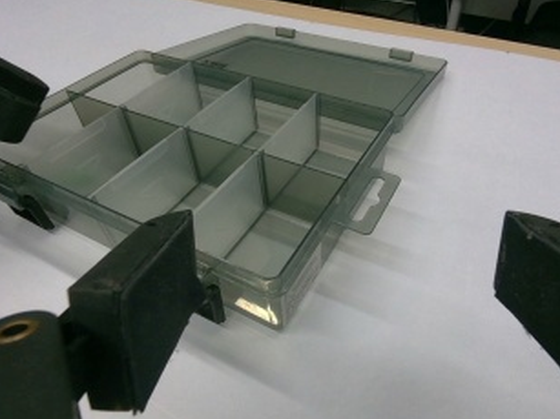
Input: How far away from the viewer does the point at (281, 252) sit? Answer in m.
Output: 0.204m
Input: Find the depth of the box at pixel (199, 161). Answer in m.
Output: 0.230m
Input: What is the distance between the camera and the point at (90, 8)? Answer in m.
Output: 0.487m
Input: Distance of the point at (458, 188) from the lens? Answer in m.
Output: 0.229m
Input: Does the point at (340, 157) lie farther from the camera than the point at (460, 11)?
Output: No
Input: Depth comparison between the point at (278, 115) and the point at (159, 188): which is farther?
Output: The point at (278, 115)
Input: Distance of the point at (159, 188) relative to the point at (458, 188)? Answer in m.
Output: 0.171m
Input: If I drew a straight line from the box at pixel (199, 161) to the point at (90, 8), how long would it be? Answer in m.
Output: 0.379m
